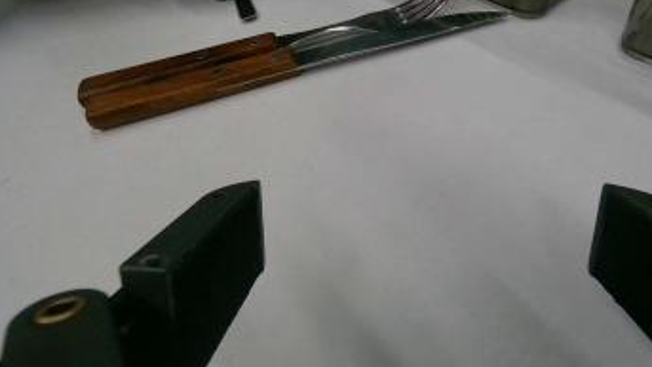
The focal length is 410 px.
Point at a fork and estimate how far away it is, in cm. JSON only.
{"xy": [415, 10], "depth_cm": 21.6}
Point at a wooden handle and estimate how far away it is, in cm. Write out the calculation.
Pixel: (126, 105)
Edge pixels: (86, 115), (296, 61)
Size in pixels = sqrt((296 - 86)^2 + (115 - 61)^2) = 217 px
True size: about 9.7 cm
Distance = focal length * true size / size in pixels = 410 * 9.7 / 217 = 18.3 cm
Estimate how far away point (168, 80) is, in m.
0.193
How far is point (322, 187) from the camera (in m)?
0.154
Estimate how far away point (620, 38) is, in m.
0.191
